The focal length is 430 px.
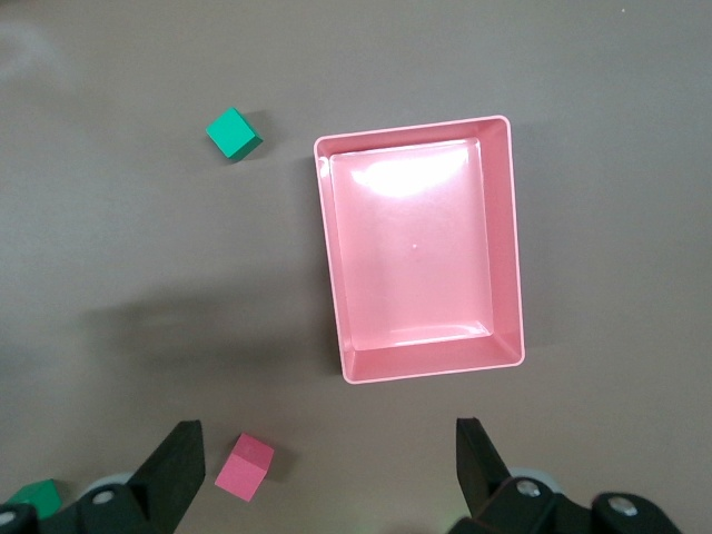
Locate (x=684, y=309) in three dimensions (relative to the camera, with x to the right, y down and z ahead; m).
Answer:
(0.494, 0.062, 0.646)

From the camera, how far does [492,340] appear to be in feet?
2.095

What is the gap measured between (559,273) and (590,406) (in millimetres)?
223

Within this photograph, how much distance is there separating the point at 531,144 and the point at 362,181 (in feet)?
0.814

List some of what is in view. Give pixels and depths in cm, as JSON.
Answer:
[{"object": "green cube", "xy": [234, 134], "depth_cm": 56.9}, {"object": "pink bin", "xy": [507, 245], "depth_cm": 56.6}]

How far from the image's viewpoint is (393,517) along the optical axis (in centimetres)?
70.8

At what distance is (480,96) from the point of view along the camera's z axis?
1.985 ft

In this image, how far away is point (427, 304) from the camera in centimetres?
65.2

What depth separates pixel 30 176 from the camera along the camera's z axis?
2.075 feet

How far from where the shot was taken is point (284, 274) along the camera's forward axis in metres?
0.649

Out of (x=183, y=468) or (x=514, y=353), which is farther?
(x=514, y=353)

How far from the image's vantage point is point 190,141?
0.622 m

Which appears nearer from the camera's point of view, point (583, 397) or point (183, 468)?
point (183, 468)

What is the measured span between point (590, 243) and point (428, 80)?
13.17 inches

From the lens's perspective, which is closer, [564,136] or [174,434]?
[174,434]

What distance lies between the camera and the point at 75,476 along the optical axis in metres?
0.706

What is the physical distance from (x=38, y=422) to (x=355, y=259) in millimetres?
580

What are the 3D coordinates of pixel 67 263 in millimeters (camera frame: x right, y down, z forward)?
(-445, -9, 652)
